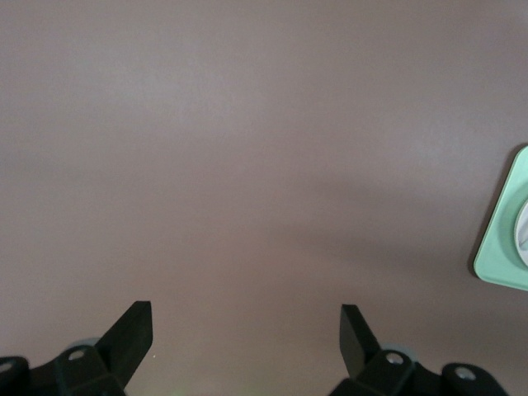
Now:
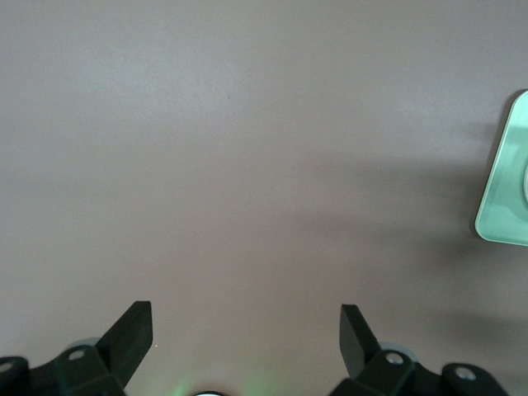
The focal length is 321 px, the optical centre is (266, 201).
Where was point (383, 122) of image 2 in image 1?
[395, 160]
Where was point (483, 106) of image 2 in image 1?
[488, 154]
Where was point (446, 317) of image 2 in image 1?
[439, 350]
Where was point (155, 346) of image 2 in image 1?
[153, 352]
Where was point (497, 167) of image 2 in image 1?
[498, 212]
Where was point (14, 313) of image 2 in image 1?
[18, 311]
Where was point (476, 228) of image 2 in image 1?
[474, 268]
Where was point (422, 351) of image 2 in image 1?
hidden
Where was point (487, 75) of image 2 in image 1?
[495, 127]
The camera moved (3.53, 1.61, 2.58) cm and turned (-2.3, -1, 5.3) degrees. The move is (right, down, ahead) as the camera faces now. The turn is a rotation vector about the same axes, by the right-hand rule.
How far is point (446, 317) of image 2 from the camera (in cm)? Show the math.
Same point in image 1: (439, 350)
Lens distortion: small
Corrected for the turn = (439, 350) rotated by (2.3, 1, -5.3) degrees = (456, 319)
Shift in x = 456 - 446 = 10 px
Pixels from centre = 456 - 266 = 190 px
Depth = (focal length × move right - pixels from centre × move ahead) / shift = (321 × 3.53 - 190 × 2.58) / 10 = (1133.13 - 490.2) / 10 = 642.93 / 10 = 64.3 cm
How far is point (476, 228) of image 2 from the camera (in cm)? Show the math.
Same point in image 1: (474, 268)
Lens distortion: small
Corrected for the turn = (474, 268) rotated by (2.3, 1, -5.3) degrees = (485, 236)
Shift in x = 485 - 476 = 9 px, too small to triangulate
Depth ≈ 57.8 cm
